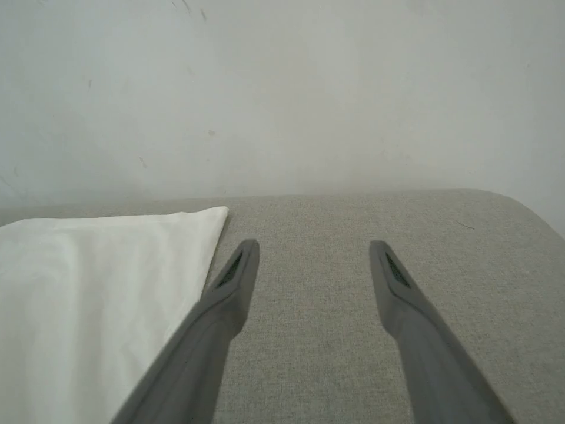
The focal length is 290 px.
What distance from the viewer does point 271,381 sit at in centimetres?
19.2

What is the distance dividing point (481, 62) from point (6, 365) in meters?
0.58

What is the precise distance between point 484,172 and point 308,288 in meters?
0.42

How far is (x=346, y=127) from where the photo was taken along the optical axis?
44.1cm

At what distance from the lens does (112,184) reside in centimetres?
53.3

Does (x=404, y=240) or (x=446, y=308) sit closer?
(x=446, y=308)

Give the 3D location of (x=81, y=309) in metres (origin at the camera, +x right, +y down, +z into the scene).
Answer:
(-0.162, 0.079, 0.249)

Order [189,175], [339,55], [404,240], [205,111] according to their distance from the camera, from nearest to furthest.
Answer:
[404,240]
[339,55]
[205,111]
[189,175]

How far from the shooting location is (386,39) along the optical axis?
36.1 centimetres

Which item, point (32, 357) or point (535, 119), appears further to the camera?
point (535, 119)

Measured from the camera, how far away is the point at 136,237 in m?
0.32

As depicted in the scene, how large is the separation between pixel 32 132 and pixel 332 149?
46.8 cm

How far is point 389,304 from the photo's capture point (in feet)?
0.27

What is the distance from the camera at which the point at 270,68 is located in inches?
15.57

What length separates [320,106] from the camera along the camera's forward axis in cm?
42.3

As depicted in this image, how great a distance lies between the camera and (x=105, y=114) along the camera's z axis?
45.2cm

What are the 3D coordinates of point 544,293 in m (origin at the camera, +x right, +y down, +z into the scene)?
(0.234, 0.074, 0.232)

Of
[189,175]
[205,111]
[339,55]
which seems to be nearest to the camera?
[339,55]

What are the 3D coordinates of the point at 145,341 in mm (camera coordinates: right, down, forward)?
(-99, 94, 221)

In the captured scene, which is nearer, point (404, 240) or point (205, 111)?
point (404, 240)

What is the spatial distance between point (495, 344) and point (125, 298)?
0.965ft

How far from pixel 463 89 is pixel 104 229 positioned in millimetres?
501

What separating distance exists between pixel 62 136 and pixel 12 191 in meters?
0.18
